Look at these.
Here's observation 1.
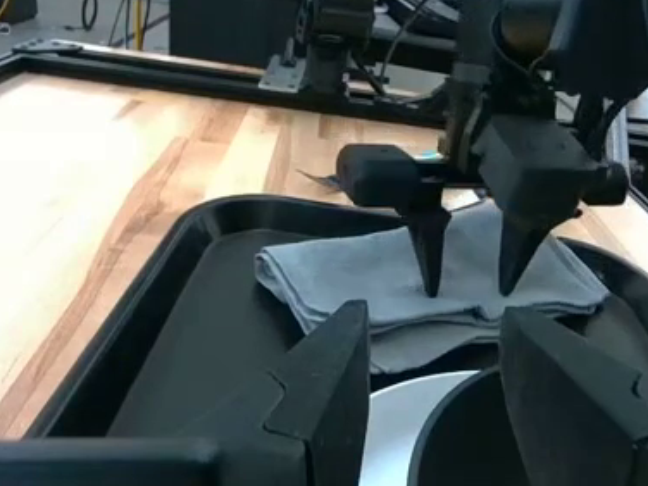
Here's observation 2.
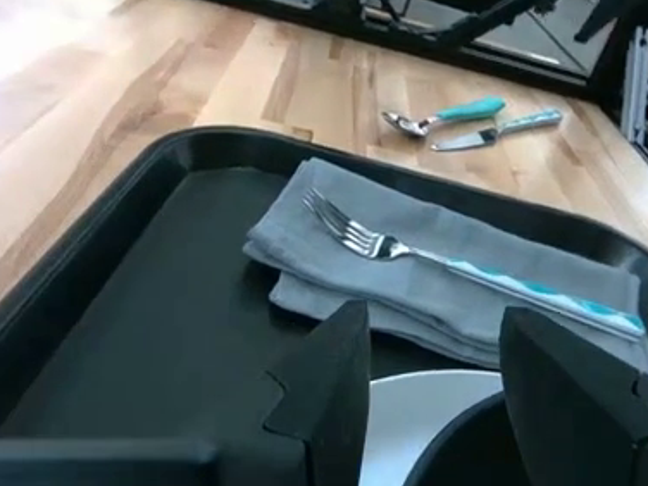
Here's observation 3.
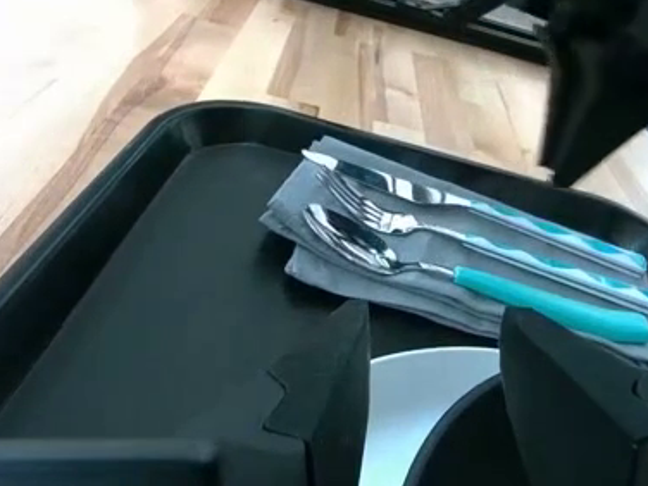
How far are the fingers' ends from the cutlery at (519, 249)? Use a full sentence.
Measured at the fingertips, my distance to the cutlery at (519, 249) is 9.9 inches.
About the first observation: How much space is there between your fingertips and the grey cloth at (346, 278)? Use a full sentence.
The gap between the jaw tips and the grey cloth at (346, 278) is about 10.4 inches.
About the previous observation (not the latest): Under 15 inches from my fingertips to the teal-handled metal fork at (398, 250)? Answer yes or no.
yes
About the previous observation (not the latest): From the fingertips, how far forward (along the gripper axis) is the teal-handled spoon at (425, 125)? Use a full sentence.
The approach-axis offset between the TCP and the teal-handled spoon at (425, 125) is 16.8 inches.
